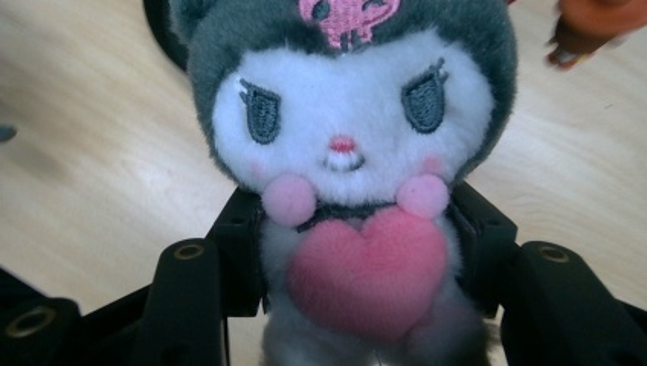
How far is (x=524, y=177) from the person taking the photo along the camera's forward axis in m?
0.268

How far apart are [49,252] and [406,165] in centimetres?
34.7

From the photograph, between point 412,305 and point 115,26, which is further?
point 115,26

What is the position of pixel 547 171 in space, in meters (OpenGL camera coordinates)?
(0.181, 0.009, -0.267)

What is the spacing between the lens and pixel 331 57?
6.0cm

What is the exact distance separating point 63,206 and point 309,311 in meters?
0.317

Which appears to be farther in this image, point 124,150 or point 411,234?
point 124,150

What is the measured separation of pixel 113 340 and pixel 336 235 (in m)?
0.046

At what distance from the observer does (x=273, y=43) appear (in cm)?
6.0

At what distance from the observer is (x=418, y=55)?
0.060m

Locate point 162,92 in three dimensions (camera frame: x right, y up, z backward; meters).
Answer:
(-0.136, 0.077, -0.280)

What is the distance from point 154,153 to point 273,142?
0.830 feet

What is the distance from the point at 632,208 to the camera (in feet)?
0.869

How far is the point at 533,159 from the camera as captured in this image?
0.876 feet

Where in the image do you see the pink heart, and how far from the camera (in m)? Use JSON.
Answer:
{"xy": [366, 270], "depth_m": 0.064}

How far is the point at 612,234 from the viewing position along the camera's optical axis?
10.48 inches

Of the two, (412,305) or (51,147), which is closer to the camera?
(412,305)

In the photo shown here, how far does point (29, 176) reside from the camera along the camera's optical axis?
28.9 centimetres
